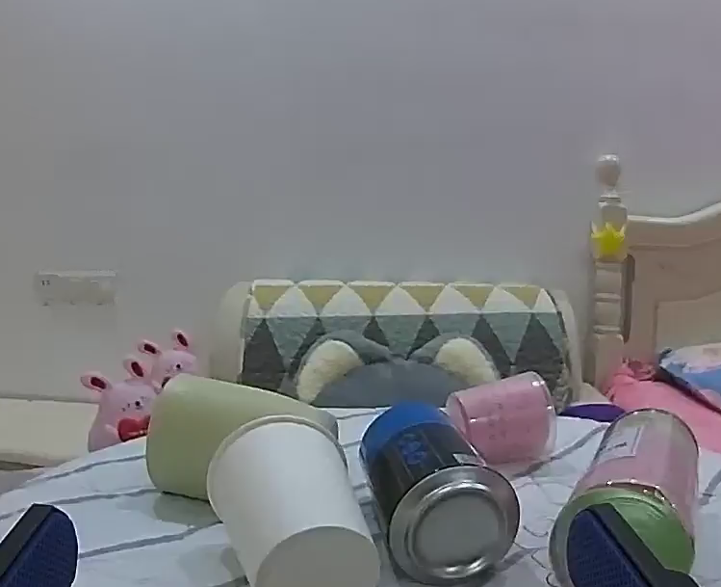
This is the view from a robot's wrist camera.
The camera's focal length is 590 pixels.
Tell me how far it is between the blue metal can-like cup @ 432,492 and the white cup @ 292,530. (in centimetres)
7

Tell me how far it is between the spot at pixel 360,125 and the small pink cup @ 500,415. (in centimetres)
103

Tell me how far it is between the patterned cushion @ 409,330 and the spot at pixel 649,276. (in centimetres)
61

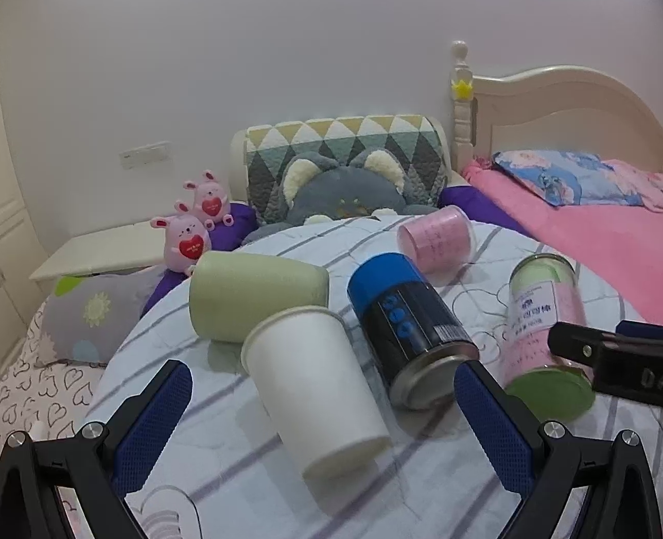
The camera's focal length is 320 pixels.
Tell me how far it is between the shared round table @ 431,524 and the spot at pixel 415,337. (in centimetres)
11

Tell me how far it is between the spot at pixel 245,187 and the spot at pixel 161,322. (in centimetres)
79

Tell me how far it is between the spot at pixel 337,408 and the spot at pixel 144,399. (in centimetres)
9

